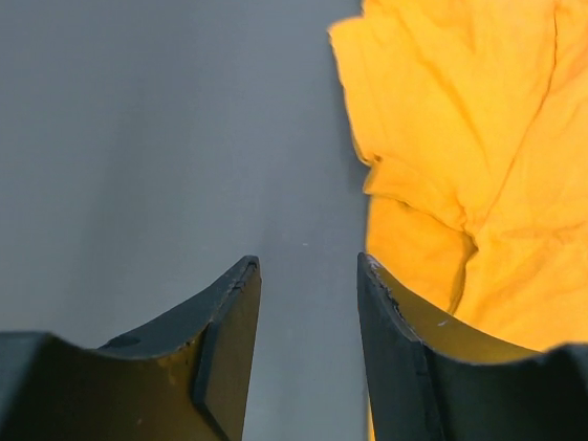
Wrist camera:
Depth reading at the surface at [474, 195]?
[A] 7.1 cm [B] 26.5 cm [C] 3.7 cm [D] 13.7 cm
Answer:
B
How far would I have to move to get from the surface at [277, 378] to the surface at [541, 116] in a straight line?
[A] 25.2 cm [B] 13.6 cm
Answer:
A
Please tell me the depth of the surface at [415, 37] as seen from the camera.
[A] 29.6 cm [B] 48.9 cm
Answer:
A
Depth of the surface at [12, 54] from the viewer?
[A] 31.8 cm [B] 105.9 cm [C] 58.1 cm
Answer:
A
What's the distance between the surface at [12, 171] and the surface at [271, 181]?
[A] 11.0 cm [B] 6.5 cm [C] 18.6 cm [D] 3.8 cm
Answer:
C
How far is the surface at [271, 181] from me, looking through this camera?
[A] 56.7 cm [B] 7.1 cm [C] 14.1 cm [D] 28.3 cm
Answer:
D
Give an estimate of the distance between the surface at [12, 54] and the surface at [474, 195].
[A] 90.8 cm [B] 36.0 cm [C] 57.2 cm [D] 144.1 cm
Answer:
B
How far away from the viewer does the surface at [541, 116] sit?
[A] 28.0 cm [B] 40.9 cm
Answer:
A
